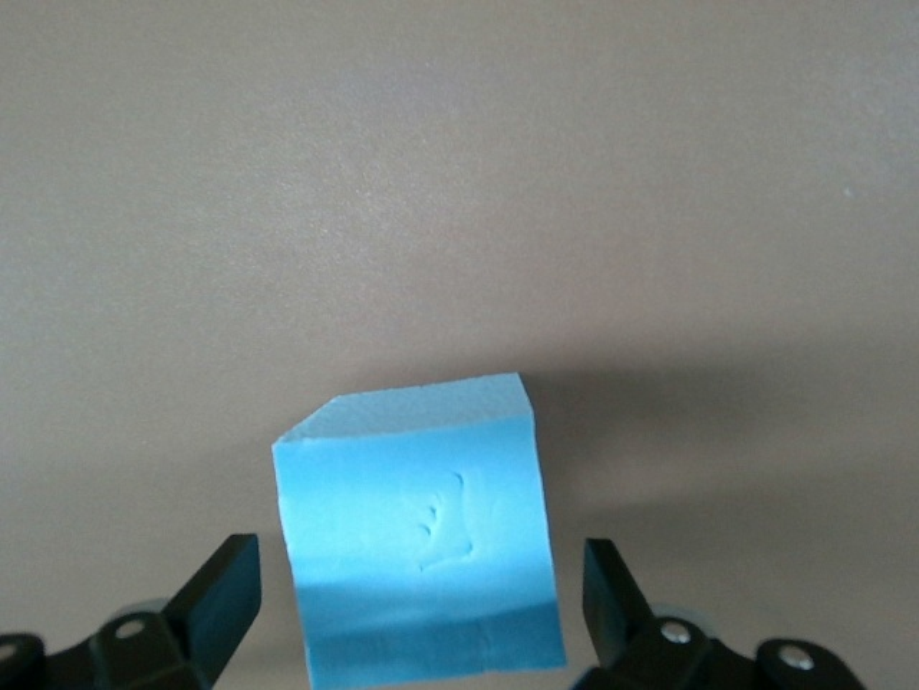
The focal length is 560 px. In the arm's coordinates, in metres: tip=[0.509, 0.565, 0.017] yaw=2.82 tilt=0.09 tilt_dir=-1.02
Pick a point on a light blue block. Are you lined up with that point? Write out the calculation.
Light blue block: pixel (418, 554)
Going straight down, the gripper lands at: (426, 549)
Offset right in the picture ~ 0.005 m
Offset up in the picture ~ 0.020 m
Picture right, in the arm's axes = (cos(yaw), sin(yaw)) = (cos(2.82), sin(2.82)) = (-0.949, 0.316)
Picture up, in the arm's axes = (-sin(yaw), cos(yaw)) = (-0.316, -0.949)
Move = offset right * picture right + offset up * picture up = 0.005 * (-0.949, 0.316) + 0.020 * (-0.316, -0.949) = (-0.011, -0.017) m
New position = tip + move = (0.509, 0.565) + (-0.011, -0.017) = (0.498, 0.548) m
Length of the move = sqrt((-0.011)**2 + (-0.017)**2) = 0.02025 m
Lined up (within 0.02 m)? 0.02025 >= 0.02, so no
